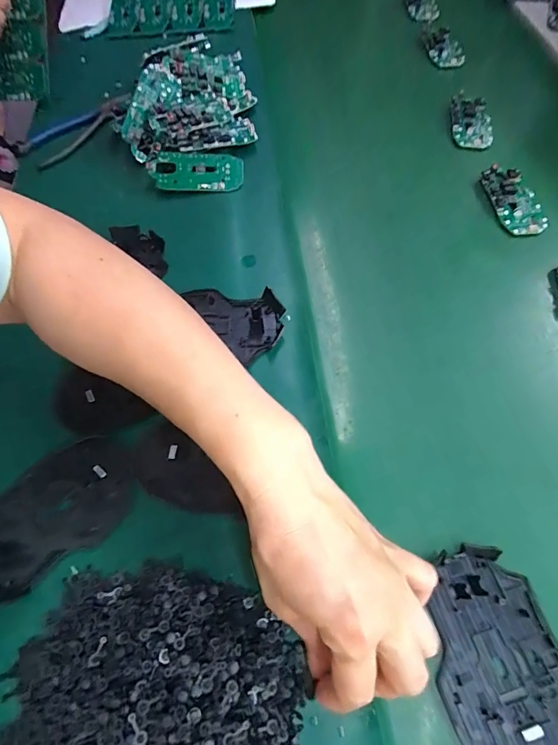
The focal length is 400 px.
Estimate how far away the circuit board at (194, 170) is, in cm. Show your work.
Edges: (148, 172), (244, 172)
True size: about 10.1 cm
Size in the image = 244 - 148 = 96 px
Distance from the camera = focal length * true size / size in the image = 400 * 10.1 / 96 = 42.1 cm
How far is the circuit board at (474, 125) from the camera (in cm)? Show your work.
Edges: (463, 92), (463, 149)
True size: about 6.7 cm
Size in the image = 149 - 92 = 57 px
Distance from the camera = focal length * true size / size in the image = 400 * 6.7 / 57 = 47.0 cm
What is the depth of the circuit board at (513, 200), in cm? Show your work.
Edges: (494, 164), (532, 236)
True size: about 8.3 cm
Size in the image = sqrt((532 - 494)^2 + (236 - 164)^2) = 81 px
Distance from the camera = focal length * true size / size in the image = 400 * 8.3 / 81 = 41.0 cm
